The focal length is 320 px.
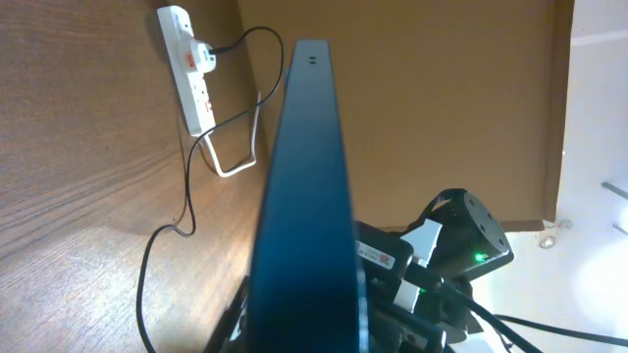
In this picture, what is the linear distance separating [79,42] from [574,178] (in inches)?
110.94

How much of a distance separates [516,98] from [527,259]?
7.156ft

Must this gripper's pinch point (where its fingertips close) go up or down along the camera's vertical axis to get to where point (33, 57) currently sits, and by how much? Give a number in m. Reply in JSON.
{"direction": "up", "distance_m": 0.147}

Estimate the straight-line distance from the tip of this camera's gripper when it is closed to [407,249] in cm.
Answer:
10.9

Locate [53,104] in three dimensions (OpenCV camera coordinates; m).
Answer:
(-0.258, -0.072, 0.312)

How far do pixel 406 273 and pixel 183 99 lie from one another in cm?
47.7

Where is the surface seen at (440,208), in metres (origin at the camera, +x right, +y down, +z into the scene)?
(0.104, 0.026, 0.263)

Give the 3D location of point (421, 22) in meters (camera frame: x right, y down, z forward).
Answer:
(0.262, -0.380, 0.776)

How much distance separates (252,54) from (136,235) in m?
0.641

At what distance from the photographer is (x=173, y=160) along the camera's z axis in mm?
494

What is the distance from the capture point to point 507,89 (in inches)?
31.01

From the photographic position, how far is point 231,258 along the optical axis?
651 mm

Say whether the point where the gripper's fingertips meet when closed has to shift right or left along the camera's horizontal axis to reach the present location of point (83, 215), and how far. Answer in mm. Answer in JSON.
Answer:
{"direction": "left", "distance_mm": 241}

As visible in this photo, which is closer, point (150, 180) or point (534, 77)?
point (150, 180)

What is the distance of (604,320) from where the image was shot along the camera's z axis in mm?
2479

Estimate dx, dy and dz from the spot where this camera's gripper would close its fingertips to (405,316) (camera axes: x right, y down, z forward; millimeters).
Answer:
(60, 56, 110)

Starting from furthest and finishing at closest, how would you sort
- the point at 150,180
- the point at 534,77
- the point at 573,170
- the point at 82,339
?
the point at 573,170 → the point at 534,77 → the point at 150,180 → the point at 82,339

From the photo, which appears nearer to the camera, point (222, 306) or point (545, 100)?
point (222, 306)

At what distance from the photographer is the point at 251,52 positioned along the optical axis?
884 millimetres

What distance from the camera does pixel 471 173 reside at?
868mm

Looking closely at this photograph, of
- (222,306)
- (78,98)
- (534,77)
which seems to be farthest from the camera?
(534,77)

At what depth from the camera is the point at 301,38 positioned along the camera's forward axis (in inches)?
32.98

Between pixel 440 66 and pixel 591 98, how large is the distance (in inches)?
77.49

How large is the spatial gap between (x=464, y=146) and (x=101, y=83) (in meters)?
0.808

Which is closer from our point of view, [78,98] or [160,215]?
[78,98]

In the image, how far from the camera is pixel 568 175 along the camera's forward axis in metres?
2.228

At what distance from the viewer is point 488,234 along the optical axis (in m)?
0.242
